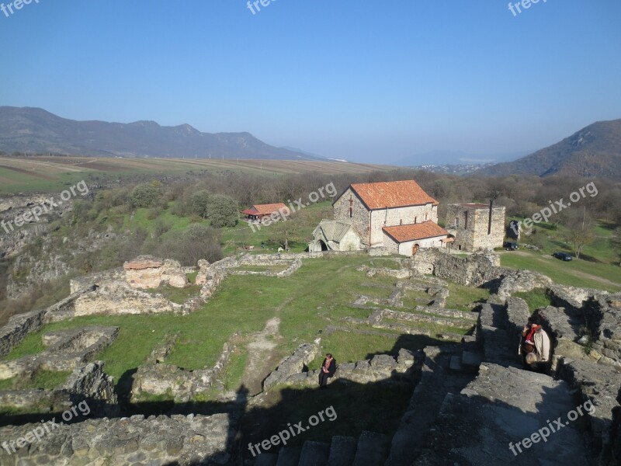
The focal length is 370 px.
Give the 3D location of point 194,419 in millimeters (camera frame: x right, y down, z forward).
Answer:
(-2394, 3836, 7688)

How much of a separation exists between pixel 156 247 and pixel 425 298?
110 ft

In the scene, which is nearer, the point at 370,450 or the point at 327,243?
the point at 370,450

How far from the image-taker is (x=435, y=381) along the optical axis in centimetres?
951

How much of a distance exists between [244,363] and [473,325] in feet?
31.9

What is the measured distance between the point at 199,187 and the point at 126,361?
67.4 meters

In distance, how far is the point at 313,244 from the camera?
37.5 m

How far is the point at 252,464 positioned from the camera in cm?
800

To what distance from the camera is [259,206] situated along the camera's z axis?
66.3 meters

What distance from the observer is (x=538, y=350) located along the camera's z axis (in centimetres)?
861

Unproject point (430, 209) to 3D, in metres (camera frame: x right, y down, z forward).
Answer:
(13.16, -2.60, 40.88)

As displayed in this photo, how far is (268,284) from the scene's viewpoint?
22500mm

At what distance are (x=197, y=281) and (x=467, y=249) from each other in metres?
31.0

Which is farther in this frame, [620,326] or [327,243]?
[327,243]

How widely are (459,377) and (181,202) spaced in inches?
2633

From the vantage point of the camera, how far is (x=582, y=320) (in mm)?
10852

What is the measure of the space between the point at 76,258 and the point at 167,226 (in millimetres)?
12987

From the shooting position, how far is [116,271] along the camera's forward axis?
22.0 metres

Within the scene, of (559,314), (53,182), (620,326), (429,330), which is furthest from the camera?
(53,182)

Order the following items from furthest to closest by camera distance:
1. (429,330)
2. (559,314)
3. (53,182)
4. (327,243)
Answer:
1. (53,182)
2. (327,243)
3. (429,330)
4. (559,314)

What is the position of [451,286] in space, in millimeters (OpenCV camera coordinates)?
(8431, 3182, 22297)

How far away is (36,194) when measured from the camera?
6369cm

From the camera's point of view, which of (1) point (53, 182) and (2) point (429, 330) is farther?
(1) point (53, 182)
